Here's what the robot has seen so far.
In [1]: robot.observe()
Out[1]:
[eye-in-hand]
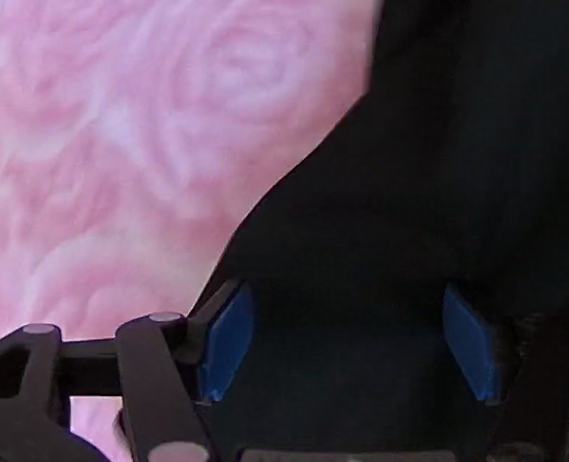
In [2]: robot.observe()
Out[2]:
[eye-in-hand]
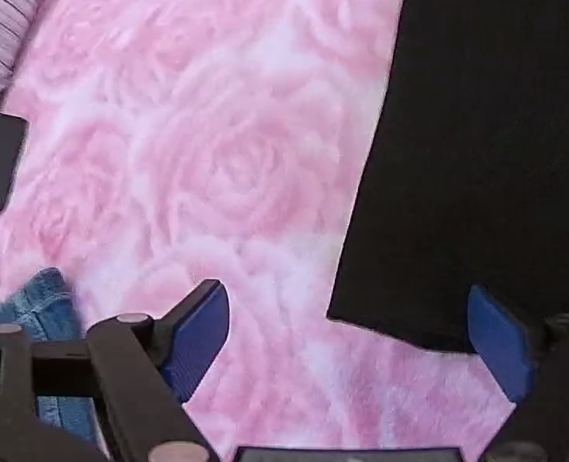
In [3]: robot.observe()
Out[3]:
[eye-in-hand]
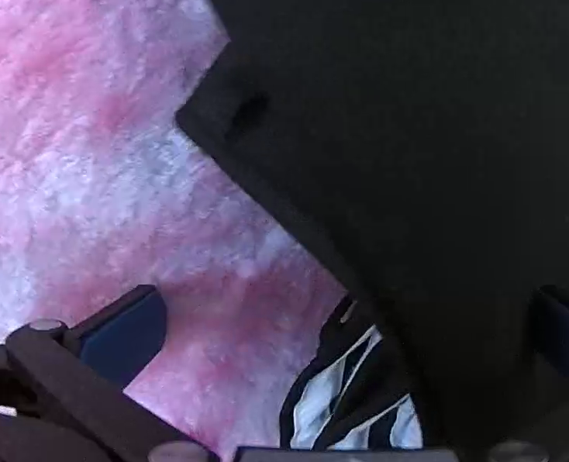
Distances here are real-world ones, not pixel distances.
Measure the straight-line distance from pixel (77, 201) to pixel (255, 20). 2.5 inches
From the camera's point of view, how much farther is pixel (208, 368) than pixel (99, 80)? 1.3 inches
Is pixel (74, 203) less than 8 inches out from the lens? yes
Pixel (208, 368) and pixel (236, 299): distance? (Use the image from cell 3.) 0.9 inches
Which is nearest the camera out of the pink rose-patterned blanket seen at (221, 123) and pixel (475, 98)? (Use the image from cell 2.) pixel (475, 98)
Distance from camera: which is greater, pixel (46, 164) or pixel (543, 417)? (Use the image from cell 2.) pixel (46, 164)
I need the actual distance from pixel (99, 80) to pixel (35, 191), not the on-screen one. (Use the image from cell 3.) 1.2 inches
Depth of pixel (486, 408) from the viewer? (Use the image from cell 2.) 6.5 inches
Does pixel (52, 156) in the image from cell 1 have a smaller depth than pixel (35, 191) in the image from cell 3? no
